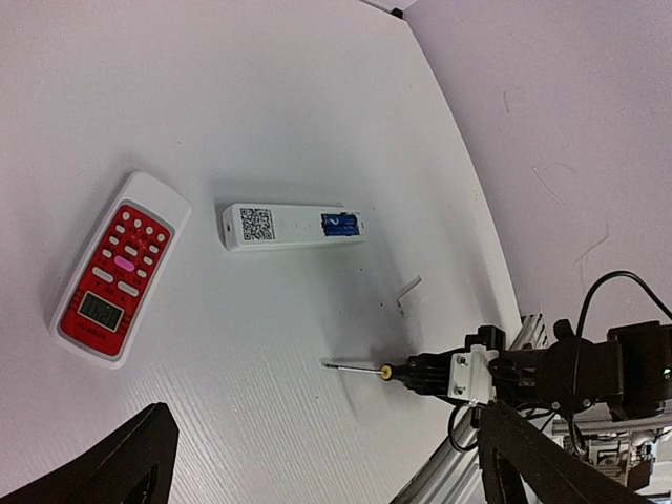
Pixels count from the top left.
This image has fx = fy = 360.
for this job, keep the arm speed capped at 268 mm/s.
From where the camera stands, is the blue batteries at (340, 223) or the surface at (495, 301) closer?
The blue batteries at (340, 223).

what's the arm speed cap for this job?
268 mm/s

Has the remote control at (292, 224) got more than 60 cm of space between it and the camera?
Nope.

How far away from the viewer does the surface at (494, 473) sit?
About 7.9 cm.

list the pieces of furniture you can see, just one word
table

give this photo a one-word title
remotes

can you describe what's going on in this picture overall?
a white table is seen from above with a robot arm reaching in from the right, holding a thin metal-tipped tool. on the table there's a handheld device with a red face and buttons, plus a white one with a qr code and blue batteries showing. black gripper fingers poke in along the bottom edge.

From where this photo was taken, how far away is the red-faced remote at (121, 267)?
About 20.4 cm.

